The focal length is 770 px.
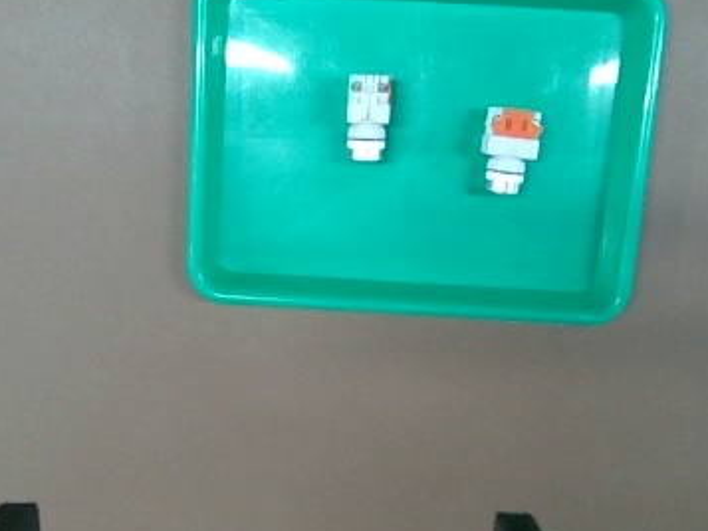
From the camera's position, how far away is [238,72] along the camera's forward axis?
575 mm

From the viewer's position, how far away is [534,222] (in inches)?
23.79

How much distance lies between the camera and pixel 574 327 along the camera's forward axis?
2.039ft

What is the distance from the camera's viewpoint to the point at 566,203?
1.974 feet

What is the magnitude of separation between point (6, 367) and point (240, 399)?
0.194 m

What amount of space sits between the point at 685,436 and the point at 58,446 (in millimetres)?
518

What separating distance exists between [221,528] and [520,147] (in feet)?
1.298

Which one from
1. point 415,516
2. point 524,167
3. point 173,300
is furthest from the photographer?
point 415,516

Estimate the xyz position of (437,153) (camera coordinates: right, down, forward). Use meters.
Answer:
(0.063, -0.086, 0.592)

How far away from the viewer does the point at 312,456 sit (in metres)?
0.636

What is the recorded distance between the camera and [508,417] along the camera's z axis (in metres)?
0.634

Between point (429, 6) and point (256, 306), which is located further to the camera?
point (256, 306)

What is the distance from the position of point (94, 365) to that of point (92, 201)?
13.5 cm

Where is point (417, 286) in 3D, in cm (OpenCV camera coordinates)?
(4.9, 1.6, 60.8)

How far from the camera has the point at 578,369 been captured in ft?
2.062

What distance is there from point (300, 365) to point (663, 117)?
33.9 centimetres

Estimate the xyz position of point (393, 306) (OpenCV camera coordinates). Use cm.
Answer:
(3.0, 3.1, 59.2)

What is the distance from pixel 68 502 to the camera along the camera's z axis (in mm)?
639

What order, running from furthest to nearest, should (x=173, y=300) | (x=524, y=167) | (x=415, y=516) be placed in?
(x=415, y=516)
(x=173, y=300)
(x=524, y=167)

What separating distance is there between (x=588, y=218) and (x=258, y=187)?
25.6cm

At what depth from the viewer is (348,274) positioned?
23.92 inches

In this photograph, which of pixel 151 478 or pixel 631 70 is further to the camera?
pixel 151 478

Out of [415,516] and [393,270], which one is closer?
[393,270]
